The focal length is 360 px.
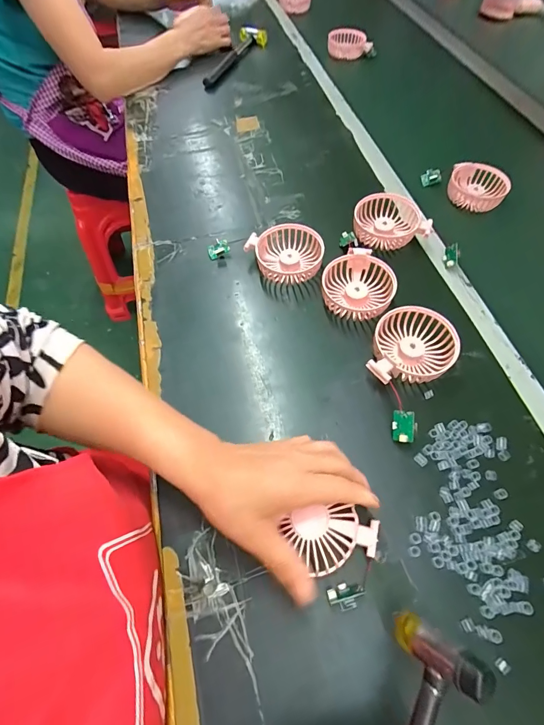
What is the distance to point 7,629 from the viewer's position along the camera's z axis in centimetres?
18.2

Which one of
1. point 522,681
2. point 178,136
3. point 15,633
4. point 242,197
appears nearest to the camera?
point 15,633

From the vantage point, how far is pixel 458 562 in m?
0.316

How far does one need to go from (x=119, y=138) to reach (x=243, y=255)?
0.560 metres

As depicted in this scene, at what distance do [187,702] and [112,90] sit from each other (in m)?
0.906

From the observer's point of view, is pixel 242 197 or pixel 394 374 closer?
pixel 394 374

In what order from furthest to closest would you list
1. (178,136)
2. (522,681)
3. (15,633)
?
(178,136), (522,681), (15,633)

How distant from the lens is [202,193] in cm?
57.6

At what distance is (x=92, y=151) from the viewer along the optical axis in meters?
0.806

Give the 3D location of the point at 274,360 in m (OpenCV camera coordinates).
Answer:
(0.003, -0.002, 0.431)

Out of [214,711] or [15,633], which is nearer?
[15,633]

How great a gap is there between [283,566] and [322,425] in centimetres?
15.4

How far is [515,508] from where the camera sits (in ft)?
1.095

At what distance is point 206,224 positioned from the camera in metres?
0.540

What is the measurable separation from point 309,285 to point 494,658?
0.407m

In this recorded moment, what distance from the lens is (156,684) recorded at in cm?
25.1

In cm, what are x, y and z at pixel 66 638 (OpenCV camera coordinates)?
(-11.6, 15.6, 20.3)

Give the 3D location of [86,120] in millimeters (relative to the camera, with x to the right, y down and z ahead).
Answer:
(-408, -534, 790)

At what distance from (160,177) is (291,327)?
36.8cm

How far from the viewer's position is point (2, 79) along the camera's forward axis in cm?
70.6

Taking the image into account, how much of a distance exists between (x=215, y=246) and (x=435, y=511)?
1.361ft

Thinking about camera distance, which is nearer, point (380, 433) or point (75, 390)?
point (75, 390)

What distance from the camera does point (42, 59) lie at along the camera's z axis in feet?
2.284
